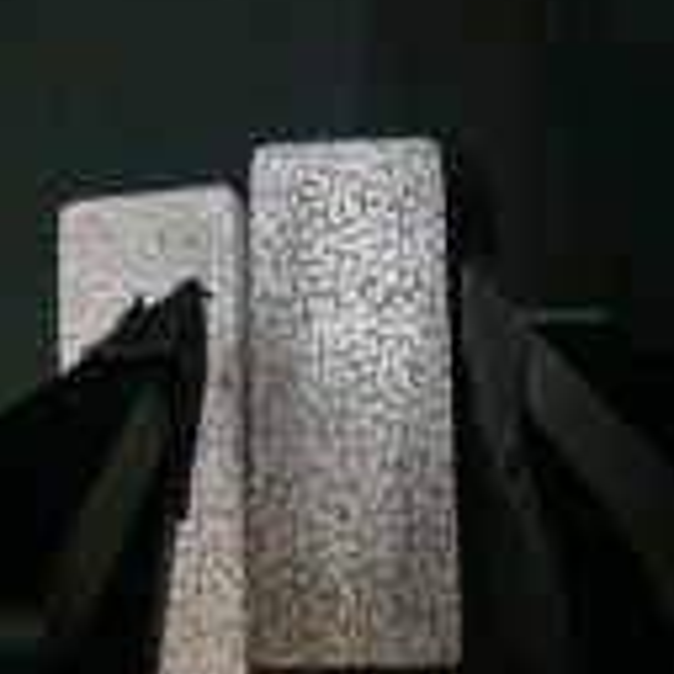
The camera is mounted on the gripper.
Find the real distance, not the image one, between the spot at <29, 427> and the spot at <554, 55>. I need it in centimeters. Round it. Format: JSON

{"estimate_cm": 12}

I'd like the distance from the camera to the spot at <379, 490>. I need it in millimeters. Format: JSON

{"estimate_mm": 147}

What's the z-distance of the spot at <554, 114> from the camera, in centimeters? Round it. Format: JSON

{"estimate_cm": 17}

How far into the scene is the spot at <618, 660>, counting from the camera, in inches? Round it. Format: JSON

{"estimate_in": 4}

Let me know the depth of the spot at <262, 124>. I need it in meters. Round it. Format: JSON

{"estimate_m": 0.17}

